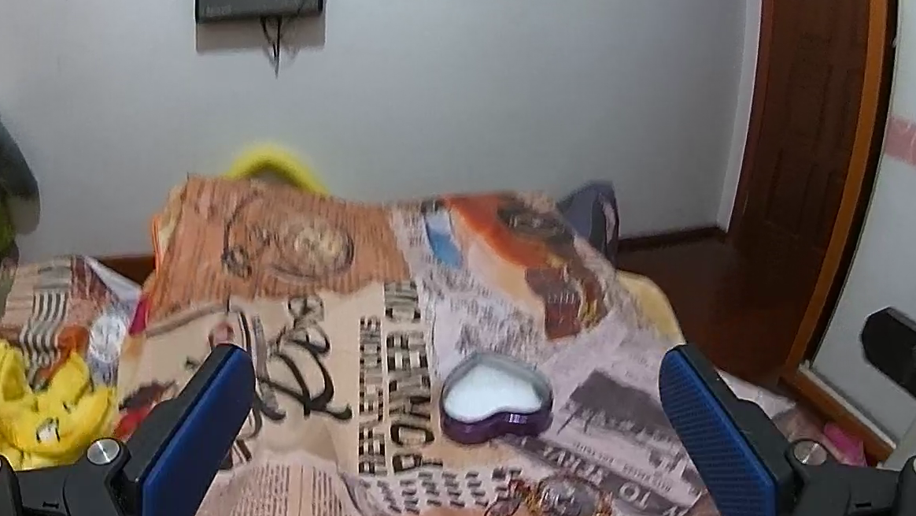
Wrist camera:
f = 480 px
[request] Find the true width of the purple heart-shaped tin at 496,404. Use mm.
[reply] 105
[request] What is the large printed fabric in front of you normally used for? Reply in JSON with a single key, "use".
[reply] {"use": "covering a bed"}
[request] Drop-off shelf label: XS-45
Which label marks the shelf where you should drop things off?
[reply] The drop-off shelf is labelled XS-45.
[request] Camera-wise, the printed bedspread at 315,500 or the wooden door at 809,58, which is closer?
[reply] printed bedspread
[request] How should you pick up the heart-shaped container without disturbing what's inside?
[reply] Grip it gently by its outer sides and keep it level as you lift.
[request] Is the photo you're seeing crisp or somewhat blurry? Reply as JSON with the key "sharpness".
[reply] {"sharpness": "somewhat blurry"}
